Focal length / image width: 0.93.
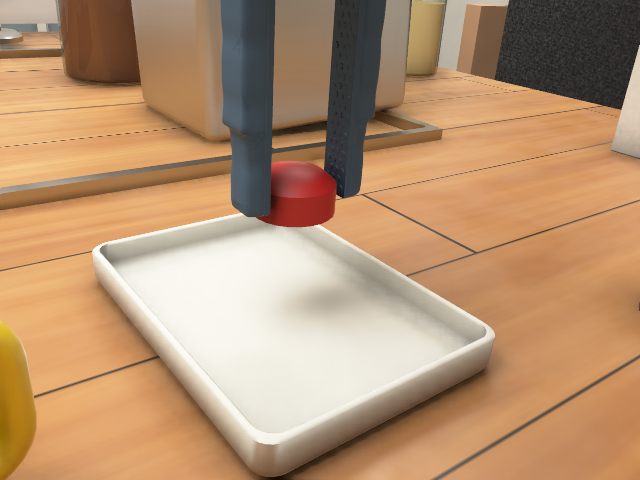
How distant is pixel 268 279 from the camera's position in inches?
13.26

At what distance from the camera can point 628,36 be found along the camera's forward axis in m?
1.594

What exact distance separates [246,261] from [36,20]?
105.1 cm

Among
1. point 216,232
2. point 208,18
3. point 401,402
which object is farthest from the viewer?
point 208,18

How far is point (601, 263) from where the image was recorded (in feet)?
1.284

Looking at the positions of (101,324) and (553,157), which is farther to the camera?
(553,157)

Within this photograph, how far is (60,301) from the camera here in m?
0.311

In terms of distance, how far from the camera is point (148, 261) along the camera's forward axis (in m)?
0.346

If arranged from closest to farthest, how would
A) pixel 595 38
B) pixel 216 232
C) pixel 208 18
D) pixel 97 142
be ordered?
pixel 216 232, pixel 208 18, pixel 97 142, pixel 595 38

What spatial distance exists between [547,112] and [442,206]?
425mm

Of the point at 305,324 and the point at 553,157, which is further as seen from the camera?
the point at 553,157

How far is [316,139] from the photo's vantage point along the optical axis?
2.023 feet

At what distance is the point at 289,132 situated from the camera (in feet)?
2.082

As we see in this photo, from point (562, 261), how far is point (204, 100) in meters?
0.348

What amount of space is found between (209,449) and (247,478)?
0.020 m

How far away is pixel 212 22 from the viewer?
1.737 feet

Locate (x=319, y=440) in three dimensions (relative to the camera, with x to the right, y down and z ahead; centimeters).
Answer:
(0.0, 7.3, 21.7)

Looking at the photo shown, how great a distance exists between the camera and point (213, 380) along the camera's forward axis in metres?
0.255

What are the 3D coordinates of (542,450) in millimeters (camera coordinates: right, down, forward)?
(88, 83, 235)

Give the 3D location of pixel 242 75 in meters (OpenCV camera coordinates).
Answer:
(-0.029, -0.062, 0.223)

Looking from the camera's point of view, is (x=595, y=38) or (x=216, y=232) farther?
(x=595, y=38)

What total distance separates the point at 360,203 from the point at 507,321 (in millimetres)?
174

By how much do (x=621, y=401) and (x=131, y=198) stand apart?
13.46 inches
